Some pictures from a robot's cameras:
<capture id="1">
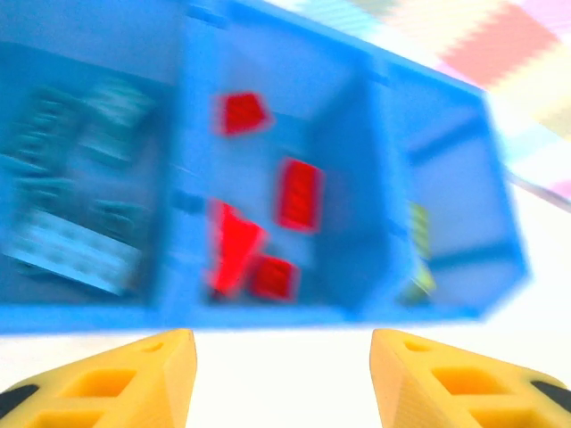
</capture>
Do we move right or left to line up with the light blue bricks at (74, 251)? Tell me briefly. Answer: Pretty sure it's left.
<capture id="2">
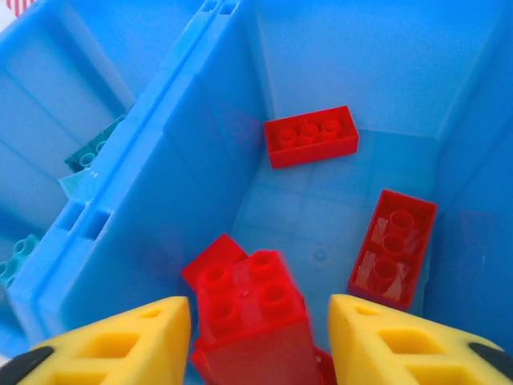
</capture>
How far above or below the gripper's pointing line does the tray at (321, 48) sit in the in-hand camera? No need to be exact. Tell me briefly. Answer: 7cm up relative to the gripper axis.
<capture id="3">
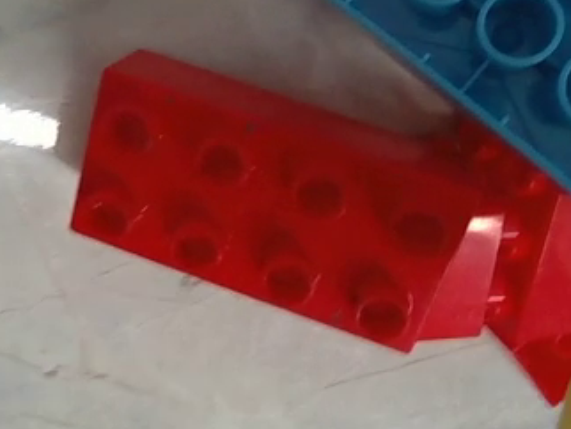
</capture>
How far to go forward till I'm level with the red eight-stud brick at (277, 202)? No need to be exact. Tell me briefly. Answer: Roughly 3cm.
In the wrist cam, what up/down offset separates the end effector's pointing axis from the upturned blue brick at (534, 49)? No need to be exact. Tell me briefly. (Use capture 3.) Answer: Move 4cm up.
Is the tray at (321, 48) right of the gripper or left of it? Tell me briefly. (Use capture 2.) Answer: Hmm, right.
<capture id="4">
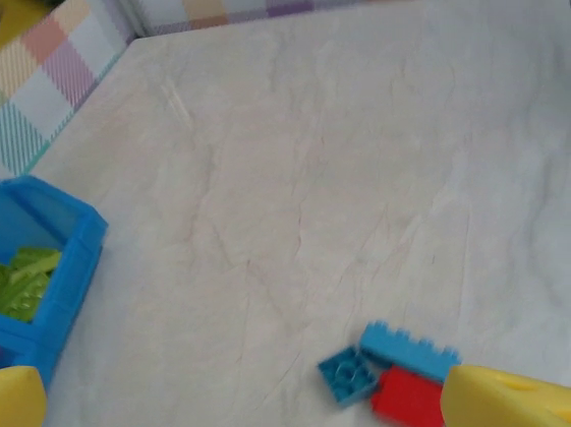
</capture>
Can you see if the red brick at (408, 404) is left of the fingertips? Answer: no
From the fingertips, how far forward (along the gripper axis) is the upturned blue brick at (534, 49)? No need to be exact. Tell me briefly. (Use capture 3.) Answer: About 4cm.
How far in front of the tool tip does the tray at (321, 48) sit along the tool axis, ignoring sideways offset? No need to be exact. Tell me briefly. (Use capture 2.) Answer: Looks like 15cm.
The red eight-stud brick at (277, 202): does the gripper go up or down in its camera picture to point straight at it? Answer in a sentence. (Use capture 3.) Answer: Head up to aim at the red eight-stud brick at (277, 202).
